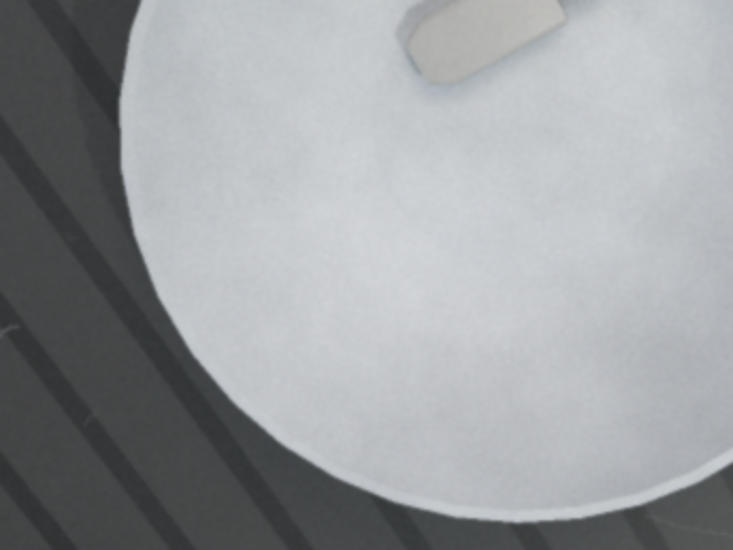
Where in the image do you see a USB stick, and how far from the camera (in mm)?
[503,15], 294 mm

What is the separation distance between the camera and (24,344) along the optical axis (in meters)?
0.35

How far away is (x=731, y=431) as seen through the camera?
28.8 centimetres

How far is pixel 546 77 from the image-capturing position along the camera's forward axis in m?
0.31

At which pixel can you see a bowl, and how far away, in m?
(544, 192), 0.316 m

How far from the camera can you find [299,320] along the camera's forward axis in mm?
314

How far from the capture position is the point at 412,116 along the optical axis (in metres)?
0.32

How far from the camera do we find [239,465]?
358 mm

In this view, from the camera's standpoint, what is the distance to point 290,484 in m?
0.36

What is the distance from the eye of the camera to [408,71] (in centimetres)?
31.1
